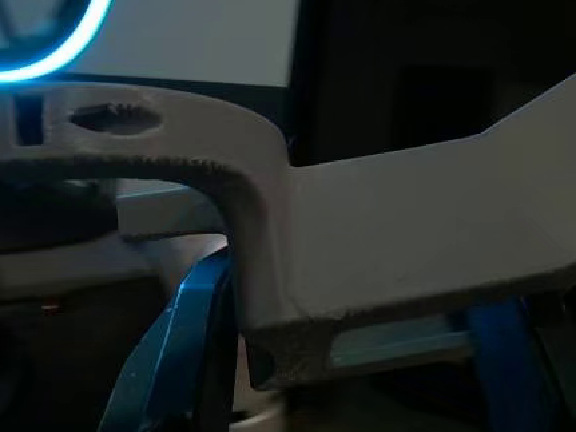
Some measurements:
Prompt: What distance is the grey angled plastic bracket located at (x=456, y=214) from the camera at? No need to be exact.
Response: roughly 0.07 meters

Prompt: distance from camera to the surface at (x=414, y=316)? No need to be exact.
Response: roughly 0.07 meters

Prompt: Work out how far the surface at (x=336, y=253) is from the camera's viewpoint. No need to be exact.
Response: roughly 0.07 meters

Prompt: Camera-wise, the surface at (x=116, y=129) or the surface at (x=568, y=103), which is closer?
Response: the surface at (x=116, y=129)

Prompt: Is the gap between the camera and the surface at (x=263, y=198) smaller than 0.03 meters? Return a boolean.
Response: false

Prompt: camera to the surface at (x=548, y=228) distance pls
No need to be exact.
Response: roughly 0.07 meters

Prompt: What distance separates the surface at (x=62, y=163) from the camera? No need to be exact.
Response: roughly 0.06 meters

